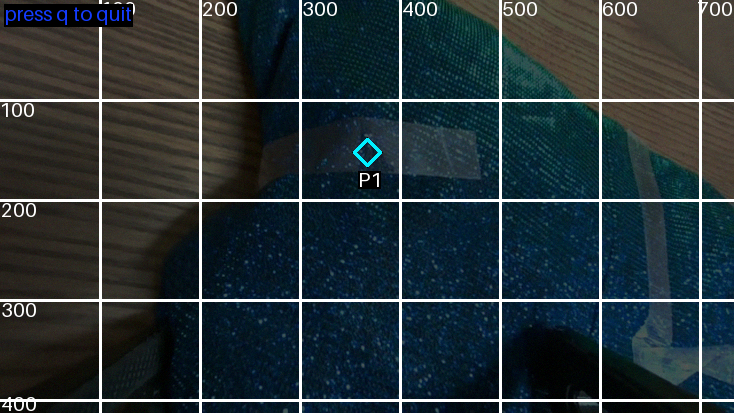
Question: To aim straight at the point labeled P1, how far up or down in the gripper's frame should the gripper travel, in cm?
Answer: 4.2 up

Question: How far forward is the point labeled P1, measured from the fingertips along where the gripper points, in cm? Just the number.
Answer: 2.3

